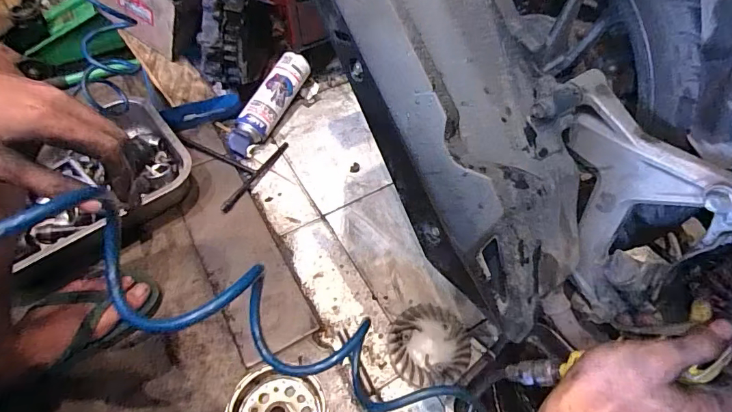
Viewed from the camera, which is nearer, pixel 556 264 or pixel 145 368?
pixel 556 264

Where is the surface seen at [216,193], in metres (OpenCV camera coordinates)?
(-0.268, -0.023, 0.772)

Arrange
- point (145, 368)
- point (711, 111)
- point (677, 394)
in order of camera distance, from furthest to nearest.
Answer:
1. point (145, 368)
2. point (711, 111)
3. point (677, 394)

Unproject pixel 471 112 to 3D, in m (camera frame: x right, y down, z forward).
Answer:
(0.094, -0.084, 0.374)

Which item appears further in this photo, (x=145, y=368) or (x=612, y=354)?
(x=145, y=368)

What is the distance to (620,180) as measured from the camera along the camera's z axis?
1.207ft

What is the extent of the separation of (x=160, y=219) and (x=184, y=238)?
57 millimetres

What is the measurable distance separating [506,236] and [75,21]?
3.228 ft

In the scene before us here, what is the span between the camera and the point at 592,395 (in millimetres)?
310

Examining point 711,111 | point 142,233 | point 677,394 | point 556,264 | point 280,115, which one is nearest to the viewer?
point 677,394

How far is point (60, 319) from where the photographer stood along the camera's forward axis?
0.581 metres

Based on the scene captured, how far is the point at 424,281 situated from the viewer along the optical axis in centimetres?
69.6

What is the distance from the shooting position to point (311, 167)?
32.51 inches

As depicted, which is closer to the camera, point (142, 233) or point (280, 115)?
point (142, 233)

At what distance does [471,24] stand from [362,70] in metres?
0.105

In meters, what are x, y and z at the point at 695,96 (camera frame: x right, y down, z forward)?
(0.273, -0.091, 0.341)

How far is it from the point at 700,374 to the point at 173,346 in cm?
61.0

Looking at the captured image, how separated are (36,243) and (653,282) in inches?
32.56

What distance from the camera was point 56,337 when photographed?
1.851ft

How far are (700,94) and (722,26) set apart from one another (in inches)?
2.19

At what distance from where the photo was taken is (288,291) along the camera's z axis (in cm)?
67.0

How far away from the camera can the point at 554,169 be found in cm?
37.9

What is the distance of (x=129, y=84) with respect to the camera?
0.917 metres
